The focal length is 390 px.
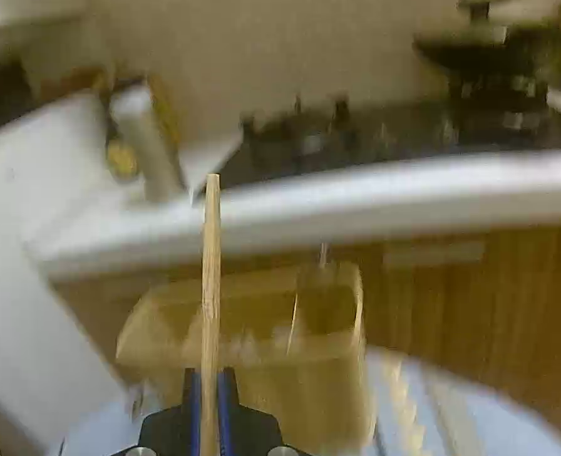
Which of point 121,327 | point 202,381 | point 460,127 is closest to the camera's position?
point 202,381

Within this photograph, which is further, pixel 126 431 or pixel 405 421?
pixel 126 431

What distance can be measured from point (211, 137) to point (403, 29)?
60.4 cm

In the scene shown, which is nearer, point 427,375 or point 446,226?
point 427,375

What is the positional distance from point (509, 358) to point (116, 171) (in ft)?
3.170

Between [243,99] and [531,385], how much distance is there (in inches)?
37.76

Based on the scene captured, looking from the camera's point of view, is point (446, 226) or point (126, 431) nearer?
point (126, 431)

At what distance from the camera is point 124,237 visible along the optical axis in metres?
0.574

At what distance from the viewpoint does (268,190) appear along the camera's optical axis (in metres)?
0.570

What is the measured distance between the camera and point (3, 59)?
882mm

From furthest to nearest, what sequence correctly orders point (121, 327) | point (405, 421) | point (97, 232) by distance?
point (121, 327) > point (97, 232) > point (405, 421)

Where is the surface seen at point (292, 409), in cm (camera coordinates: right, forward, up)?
(1.3, 27.0, -13.6)

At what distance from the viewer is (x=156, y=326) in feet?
1.040

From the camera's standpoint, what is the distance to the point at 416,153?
1.754 feet

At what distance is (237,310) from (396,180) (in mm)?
288

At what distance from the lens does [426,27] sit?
2.726 ft

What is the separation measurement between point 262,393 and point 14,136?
0.713 m

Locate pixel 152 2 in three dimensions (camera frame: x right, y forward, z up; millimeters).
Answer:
(-313, 898, 640)

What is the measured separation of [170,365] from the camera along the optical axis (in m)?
0.260

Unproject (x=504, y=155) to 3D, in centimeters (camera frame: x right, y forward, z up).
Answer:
(32.5, 48.3, 11.5)

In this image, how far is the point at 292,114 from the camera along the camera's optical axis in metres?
0.757

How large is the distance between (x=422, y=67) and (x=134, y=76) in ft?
2.414

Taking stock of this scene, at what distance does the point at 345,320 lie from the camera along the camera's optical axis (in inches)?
11.13
